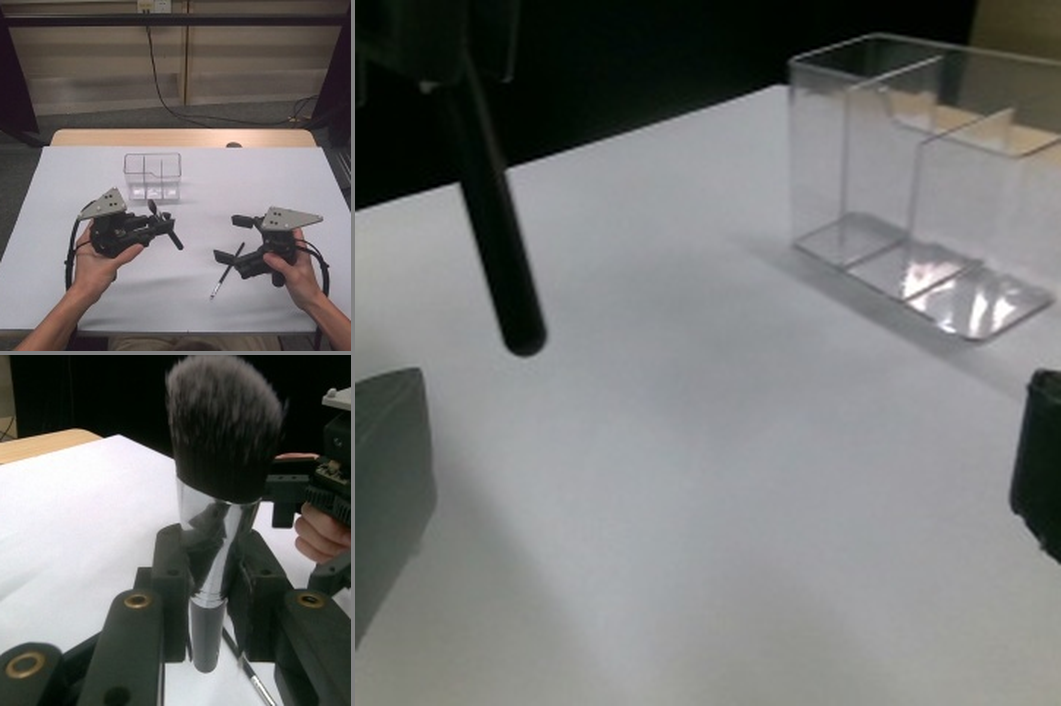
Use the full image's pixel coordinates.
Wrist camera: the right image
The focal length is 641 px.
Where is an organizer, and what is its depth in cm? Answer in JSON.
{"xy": [956, 177], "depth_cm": 24.7}
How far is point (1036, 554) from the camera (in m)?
0.195
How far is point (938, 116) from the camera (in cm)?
30.2
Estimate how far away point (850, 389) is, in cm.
26.4
